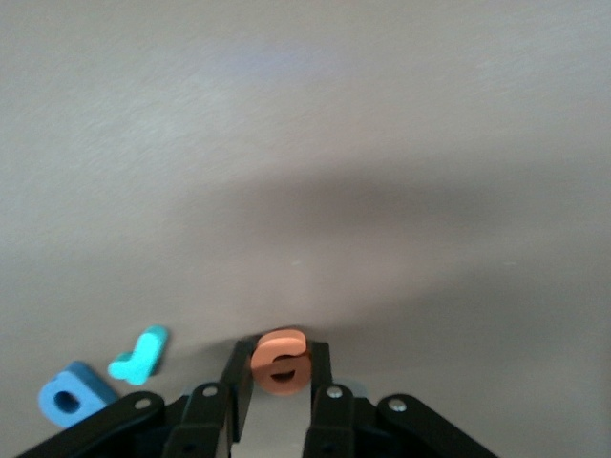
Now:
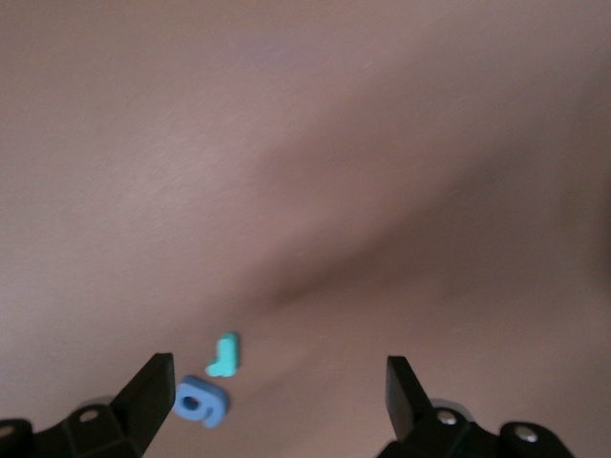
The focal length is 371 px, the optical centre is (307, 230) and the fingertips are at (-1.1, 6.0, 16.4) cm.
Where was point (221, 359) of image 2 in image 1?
[136, 358]
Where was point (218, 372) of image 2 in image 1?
[124, 374]
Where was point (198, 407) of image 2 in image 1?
[73, 410]
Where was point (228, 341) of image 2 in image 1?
[154, 338]
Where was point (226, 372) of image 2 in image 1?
[135, 378]
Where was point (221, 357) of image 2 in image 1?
[136, 355]
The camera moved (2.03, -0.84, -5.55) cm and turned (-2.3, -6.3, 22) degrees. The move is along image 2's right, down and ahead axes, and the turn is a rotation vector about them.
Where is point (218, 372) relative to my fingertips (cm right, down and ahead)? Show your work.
In image 1: (124, 374)
Lens distortion: small
Without the rotation = (124, 374) rotated by (2.3, 6.3, -22) degrees = (234, 400)
Shift in y = 400 - 372 = 28 px
Pixels from centre = 400 - 230 = 170 px
Depth = (focal length * move down - pixels from centre * move ahead) / shift = (371 * (-0.84) - 170 * (-5.55)) / 28 = (-311.64 - (-943.5)) / 28 = 631.86 / 28 = 22.6 cm
Right of the camera = (x - centre x) * depth / focal length = (218 - 307) * 22.6 / 371 = -5.4 cm
Down from the camera = (y - centre y) * depth / focal length = (372 - 230) * 22.6 / 371 = 8.7 cm
Offset = (right, down, depth) - fingertips = (-5.4, 8.7, 22.6) - (-1.1, 6.0, 16.4) = (-4.3, 2.7, 6.2) cm
Would closing now pinch that exact spot? no
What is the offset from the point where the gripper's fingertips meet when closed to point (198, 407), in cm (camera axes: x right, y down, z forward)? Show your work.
In image 1: (73, 410)
Lens distortion: small
Without the rotation = (73, 410) rotated by (2.3, 6.3, -22) degrees = (204, 445)
Shift in y = 445 - 407 = 38 px
Pixels from centre = 445 - 230 = 215 px
Depth = (focal length * move down - pixels from centre * move ahead) / shift = (371 * (-0.84) - 215 * (-5.55)) / 38 = (-311.64 - (-1193.25)) / 38 = 881.61 / 38 = 23.2 cm
Right of the camera ~ -6.9 cm
Down from the camera ~ 11.2 cm
Offset = (right, down, depth) - fingertips = (-6.9, 11.2, 23.2) - (-1.1, 6.0, 16.4) = (-5.8, 5.2, 6.8) cm
Would closing now pinch that exact spot? no
